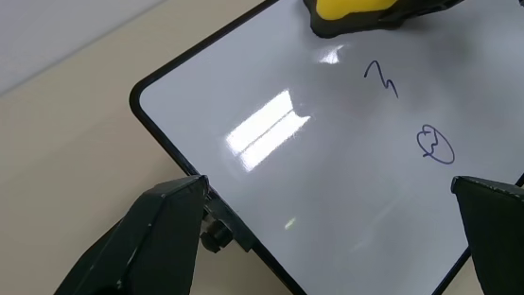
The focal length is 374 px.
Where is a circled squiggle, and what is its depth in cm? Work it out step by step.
Location: (434, 144)
Edges: (418, 133), (453, 162)
Size in the image = √((453 − 418)² + (162 − 133)²) = 45 px
True size ≈ 2.9 cm
Depth = focal length × true size ÷ size in the image = 374 × 2.9 ÷ 45 = 24.1 cm
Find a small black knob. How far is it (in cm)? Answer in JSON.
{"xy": [219, 233], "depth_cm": 18.2}
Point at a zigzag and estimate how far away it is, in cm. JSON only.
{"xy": [383, 81], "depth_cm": 23.5}
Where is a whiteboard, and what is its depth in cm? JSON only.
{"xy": [311, 174], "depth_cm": 20.7}
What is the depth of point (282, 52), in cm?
22.0
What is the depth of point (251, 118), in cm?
20.5
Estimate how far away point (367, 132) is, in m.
0.223
